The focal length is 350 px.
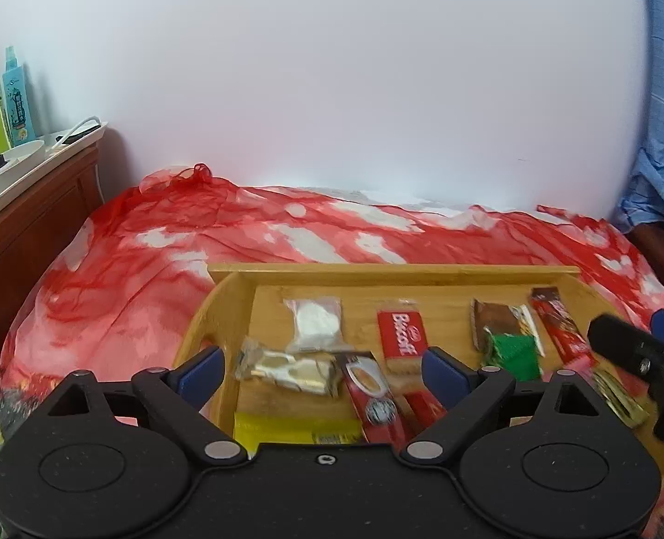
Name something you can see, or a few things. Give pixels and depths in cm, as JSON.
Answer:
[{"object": "yellow wrapper", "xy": [290, 426], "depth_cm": 18.2}, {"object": "white sweet", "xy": [315, 319], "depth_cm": 24.5}, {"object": "red Biscoff biscuit wrapper", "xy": [402, 334], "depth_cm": 25.1}, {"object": "silvery wrapped snack", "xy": [289, 372], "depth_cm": 21.5}, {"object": "shallow bamboo tray", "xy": [392, 271], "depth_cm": 29.8}]

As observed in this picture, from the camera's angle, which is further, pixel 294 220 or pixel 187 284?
pixel 294 220

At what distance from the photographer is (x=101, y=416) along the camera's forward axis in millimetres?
61

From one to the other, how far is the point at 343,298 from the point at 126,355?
187mm

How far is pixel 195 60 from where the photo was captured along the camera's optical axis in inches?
16.40

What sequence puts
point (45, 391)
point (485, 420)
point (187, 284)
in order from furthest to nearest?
point (187, 284), point (45, 391), point (485, 420)

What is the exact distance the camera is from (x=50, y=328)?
10.36 inches

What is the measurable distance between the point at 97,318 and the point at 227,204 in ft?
0.77

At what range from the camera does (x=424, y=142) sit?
1.610ft

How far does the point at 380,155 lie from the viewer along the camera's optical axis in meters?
0.51

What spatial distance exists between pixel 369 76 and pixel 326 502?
0.50 m

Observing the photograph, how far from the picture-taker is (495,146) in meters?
0.48

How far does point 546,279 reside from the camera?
31.0 centimetres

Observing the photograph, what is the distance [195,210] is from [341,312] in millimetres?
284

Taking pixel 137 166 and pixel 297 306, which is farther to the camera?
pixel 137 166

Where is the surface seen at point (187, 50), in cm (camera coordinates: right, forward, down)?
(-21.3, 40.6, -32.6)

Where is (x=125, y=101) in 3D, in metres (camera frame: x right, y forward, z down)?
(-0.341, 0.447, -0.278)

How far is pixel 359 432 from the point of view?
18.3 centimetres
